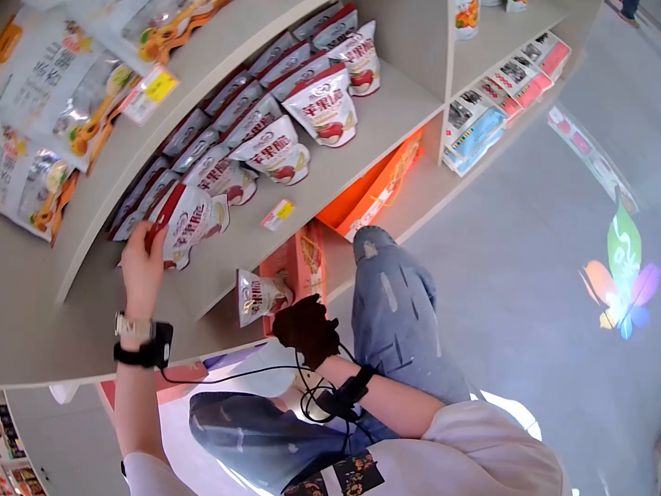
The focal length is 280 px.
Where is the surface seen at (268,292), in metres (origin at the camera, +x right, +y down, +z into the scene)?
(-0.139, 0.099, 0.623)

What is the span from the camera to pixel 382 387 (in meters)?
0.384

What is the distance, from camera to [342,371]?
1.308ft

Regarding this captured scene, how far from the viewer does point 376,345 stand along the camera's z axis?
0.423 m

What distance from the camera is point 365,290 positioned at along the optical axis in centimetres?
44.3

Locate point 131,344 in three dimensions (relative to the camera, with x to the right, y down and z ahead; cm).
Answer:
(-24.8, 12.2, 27.5)

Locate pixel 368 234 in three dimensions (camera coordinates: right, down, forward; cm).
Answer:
(6.8, -2.5, 50.4)

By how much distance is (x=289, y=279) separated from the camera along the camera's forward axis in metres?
0.715

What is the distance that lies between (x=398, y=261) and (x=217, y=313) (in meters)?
0.467

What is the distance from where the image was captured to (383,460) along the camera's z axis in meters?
0.265

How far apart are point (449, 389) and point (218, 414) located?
0.502 meters

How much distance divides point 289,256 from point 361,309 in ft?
1.063

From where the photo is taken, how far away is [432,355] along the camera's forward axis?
402 mm

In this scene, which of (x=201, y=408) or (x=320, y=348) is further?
(x=201, y=408)

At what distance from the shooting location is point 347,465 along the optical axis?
27.7 cm

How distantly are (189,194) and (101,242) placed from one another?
0.376 metres

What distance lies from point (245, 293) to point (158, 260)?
10.84 inches

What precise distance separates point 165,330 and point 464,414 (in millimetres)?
438

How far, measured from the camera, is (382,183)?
28.01 inches
